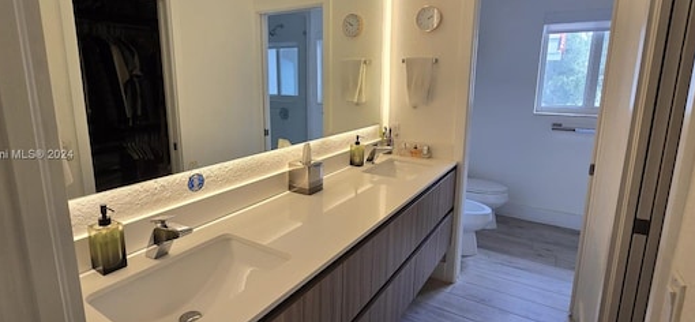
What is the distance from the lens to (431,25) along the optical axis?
2413 mm

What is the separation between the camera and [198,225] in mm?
1392

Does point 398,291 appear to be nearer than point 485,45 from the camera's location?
Yes

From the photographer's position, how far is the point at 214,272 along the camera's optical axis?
127 cm

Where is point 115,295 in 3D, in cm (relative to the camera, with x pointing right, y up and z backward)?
(-62, -36, -101)

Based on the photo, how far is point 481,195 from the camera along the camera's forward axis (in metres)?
3.52

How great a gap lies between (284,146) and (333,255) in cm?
81

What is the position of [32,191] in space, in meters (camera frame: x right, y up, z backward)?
(-0.33, -0.03, -0.39)

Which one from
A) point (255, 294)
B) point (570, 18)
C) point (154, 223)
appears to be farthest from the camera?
point (570, 18)

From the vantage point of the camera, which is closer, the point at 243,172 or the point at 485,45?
the point at 243,172

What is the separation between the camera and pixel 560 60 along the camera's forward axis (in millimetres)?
3520

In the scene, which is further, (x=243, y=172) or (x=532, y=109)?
(x=532, y=109)

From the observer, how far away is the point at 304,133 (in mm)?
2038

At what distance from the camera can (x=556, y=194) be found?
3681mm

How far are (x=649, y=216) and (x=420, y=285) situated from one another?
1213mm

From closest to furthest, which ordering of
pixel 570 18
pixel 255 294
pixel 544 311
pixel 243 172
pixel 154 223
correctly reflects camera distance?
pixel 255 294 → pixel 154 223 → pixel 243 172 → pixel 544 311 → pixel 570 18

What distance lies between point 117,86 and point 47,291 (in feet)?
3.00

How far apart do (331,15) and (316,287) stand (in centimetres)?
159

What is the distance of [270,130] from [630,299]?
150 centimetres

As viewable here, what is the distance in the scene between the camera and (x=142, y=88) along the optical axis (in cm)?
123

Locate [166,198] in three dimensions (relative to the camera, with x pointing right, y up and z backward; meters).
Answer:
(-0.62, -0.13, -1.30)

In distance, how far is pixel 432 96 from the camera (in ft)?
8.28

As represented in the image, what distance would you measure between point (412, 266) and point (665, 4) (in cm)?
145
